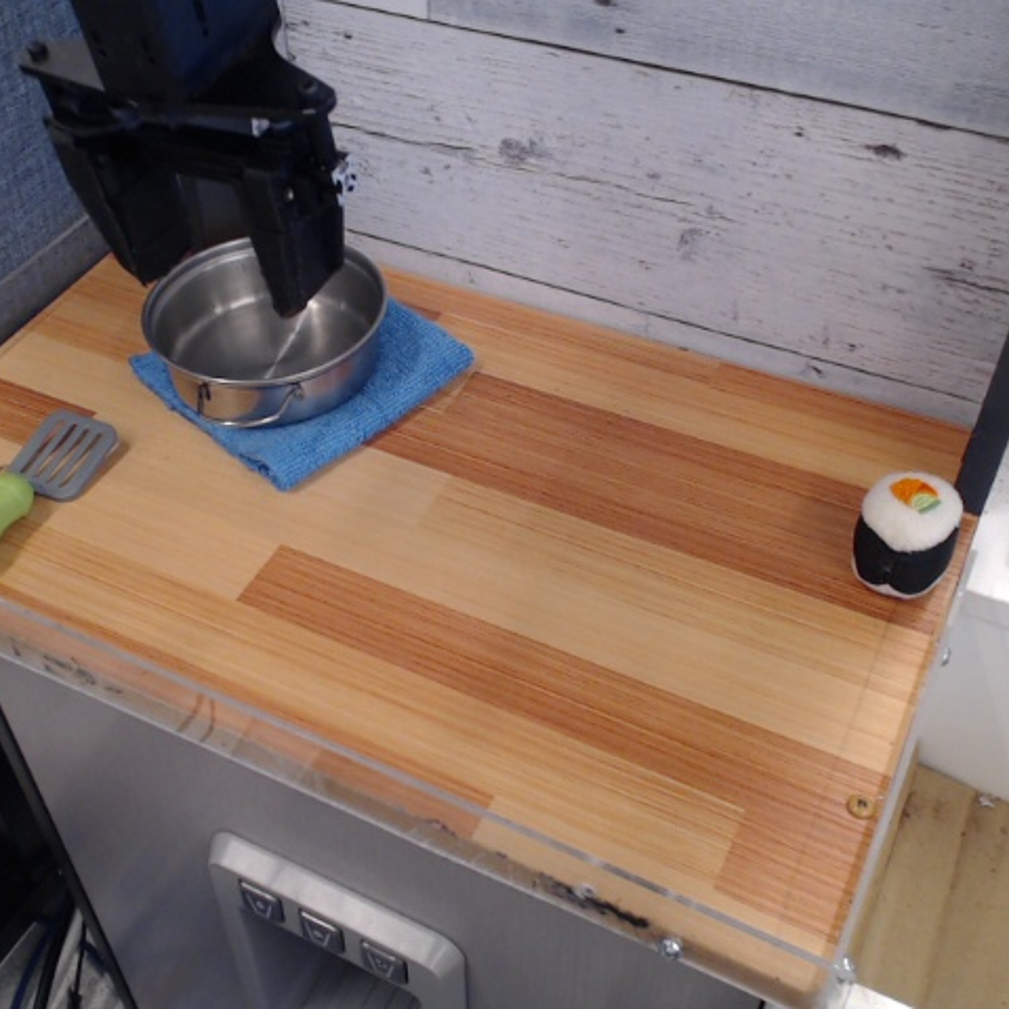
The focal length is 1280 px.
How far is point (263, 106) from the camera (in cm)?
31.4
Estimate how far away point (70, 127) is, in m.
0.35
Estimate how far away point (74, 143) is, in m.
0.35
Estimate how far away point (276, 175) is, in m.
0.32
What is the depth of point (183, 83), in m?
0.32
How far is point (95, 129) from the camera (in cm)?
35.8
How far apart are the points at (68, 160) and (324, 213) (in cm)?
7.4
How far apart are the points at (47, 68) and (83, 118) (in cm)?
1.6
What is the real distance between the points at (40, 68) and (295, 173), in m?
0.08
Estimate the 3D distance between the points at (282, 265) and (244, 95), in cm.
4.5
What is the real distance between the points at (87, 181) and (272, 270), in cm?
6.3
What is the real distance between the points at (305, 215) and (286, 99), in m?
0.03
